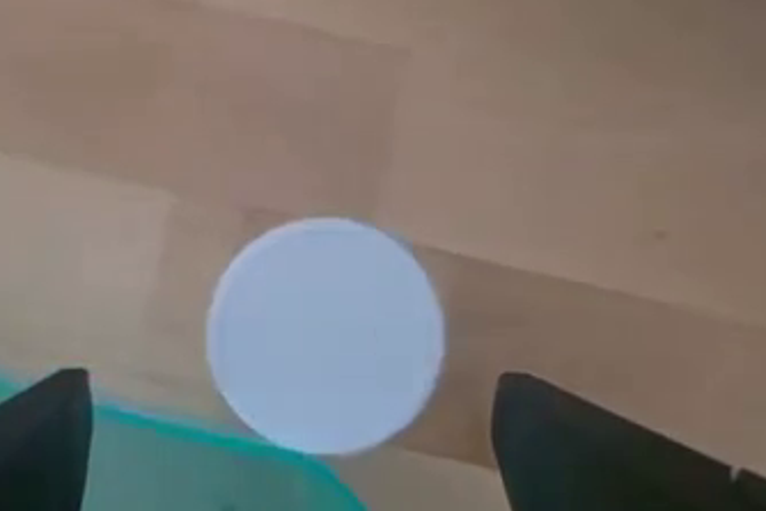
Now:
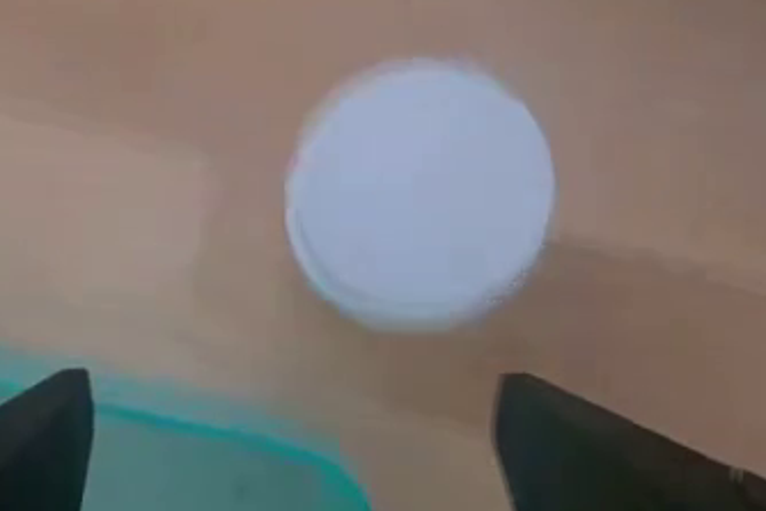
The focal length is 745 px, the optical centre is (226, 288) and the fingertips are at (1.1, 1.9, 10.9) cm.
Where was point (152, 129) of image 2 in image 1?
[117, 169]
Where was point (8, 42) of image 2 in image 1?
out of view
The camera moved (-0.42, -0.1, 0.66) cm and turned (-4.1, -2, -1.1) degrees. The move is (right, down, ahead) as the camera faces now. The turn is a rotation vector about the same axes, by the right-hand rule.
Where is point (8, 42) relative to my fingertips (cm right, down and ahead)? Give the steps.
Same point in image 1: out of view, so can't triangulate
Estimated depth: about 18.5 cm
Right of the camera = (x - centre x) * depth / focal length = (8 - 226) * 18.5 / 745 = -5.4 cm
Down from the camera = (y - centre y) * depth / focal length = (42 - 288) * 18.5 / 745 = -6.1 cm
Offset = (right, down, depth) - fingertips = (-5.4, -6.1, 18.5) - (1.1, 1.9, 10.9) = (-6.5, -8.0, 7.6) cm
Between the fingers? no
